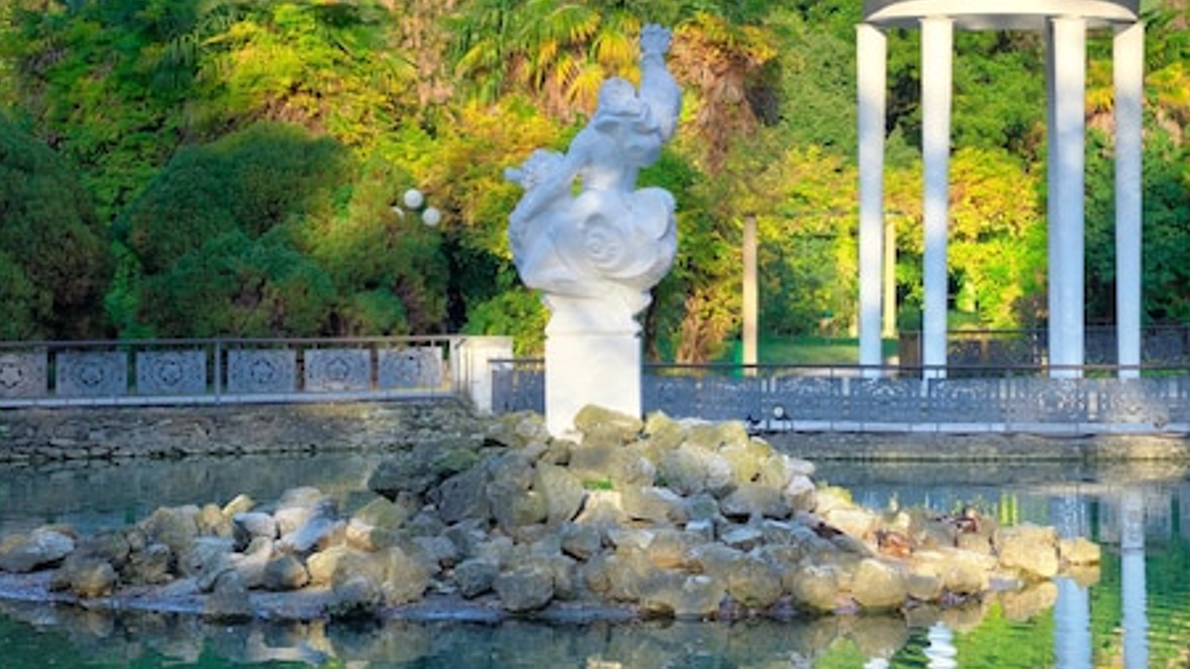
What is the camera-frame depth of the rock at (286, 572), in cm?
1821.9
